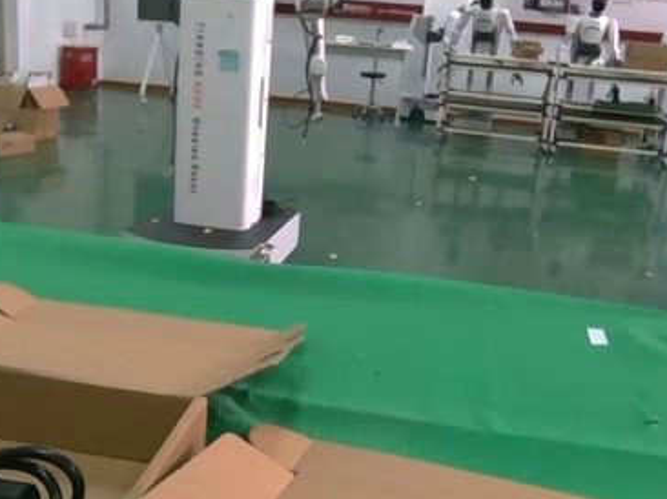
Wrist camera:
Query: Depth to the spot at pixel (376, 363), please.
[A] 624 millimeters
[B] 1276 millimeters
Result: [A]
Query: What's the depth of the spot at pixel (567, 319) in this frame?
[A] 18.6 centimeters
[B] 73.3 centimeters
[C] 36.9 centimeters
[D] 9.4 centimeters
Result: [B]
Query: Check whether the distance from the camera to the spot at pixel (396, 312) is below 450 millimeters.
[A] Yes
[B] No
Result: [B]
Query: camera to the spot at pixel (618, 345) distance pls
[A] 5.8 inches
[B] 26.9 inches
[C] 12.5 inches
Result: [B]
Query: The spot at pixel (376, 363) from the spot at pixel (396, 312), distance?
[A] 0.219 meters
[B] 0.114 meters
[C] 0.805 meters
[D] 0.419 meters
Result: [B]
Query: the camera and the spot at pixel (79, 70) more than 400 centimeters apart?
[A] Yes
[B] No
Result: [A]
